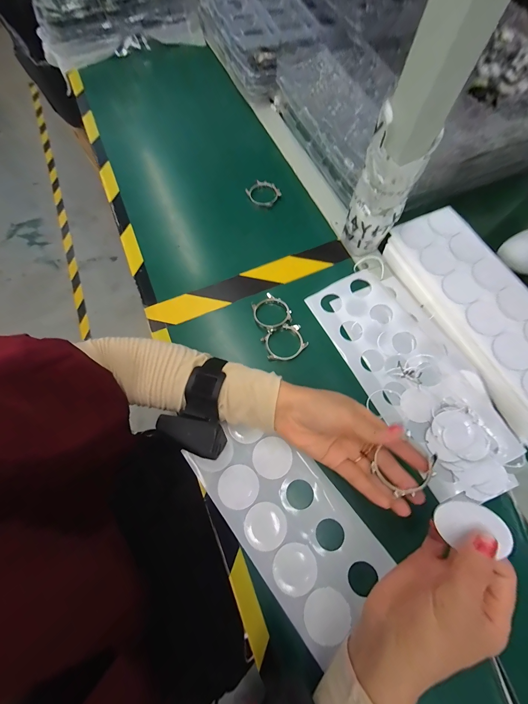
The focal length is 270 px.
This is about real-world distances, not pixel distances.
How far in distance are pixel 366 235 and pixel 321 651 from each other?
43.8 cm

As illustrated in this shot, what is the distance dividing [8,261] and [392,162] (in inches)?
64.76

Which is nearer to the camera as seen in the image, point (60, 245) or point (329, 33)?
point (329, 33)

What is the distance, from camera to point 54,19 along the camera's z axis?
0.524 m

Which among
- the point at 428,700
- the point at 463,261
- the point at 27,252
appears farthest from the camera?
the point at 27,252

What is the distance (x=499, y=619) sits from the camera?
7.15 inches

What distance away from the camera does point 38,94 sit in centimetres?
170.4

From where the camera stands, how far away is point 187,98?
64.5 centimetres

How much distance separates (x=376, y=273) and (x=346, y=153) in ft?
0.563

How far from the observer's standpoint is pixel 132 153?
2.314 ft

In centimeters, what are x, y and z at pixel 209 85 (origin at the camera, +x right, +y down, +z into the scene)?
(-12.4, -60.4, 62.2)

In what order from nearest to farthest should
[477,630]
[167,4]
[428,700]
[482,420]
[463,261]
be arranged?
[477,630] < [482,420] < [463,261] < [428,700] < [167,4]

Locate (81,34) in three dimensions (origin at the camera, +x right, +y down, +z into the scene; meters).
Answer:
(-0.359, -0.628, 0.542)

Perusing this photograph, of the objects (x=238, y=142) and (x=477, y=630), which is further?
(x=238, y=142)

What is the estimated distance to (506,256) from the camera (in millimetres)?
386

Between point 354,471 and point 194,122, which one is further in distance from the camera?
point 194,122

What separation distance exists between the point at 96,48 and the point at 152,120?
0.143 meters

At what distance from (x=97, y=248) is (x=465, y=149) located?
1.443 m

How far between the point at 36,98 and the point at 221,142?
1976mm

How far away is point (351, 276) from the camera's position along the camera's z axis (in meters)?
0.381

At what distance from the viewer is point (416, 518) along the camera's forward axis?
0.308 metres

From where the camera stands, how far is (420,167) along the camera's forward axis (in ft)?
0.918

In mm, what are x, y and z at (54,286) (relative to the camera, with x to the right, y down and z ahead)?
(-979, -306, 1286)
